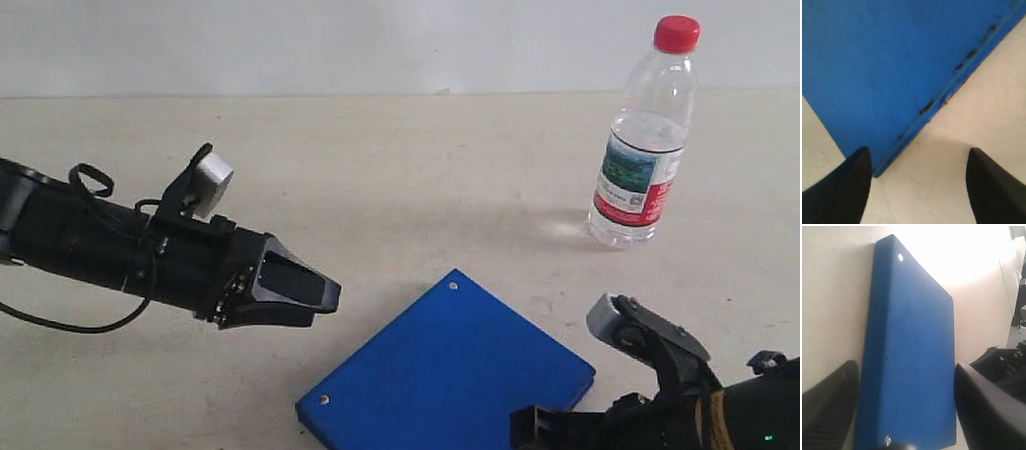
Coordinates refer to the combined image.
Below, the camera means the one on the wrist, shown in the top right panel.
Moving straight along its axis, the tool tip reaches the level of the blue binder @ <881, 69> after 1.4 in.
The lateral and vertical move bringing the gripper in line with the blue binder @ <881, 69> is 0.9 in to the left and 1.7 in up.
